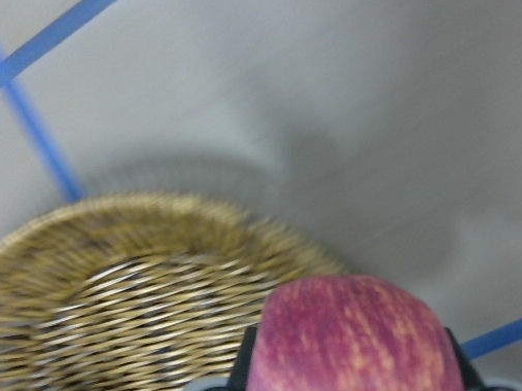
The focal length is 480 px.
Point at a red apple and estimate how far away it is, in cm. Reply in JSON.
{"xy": [353, 367], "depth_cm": 10.3}
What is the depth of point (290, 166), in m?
0.228
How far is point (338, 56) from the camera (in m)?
0.216
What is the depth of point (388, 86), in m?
0.215
